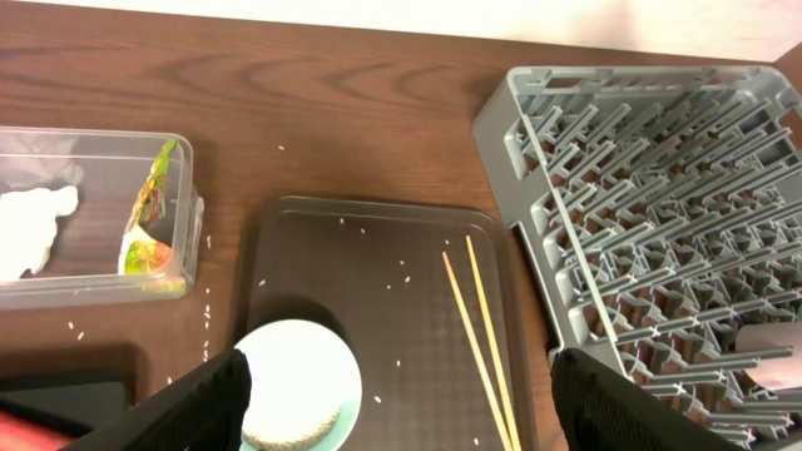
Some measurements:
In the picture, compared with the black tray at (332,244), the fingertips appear lower.
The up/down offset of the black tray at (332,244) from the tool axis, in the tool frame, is 14.2 centimeters down.
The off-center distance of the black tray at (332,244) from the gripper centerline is 7.8 centimeters left.
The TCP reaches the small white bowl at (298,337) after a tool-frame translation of 9.5 centimeters left, 17.9 centimeters down and 21.4 centimeters forward.
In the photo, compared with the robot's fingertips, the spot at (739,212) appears higher.
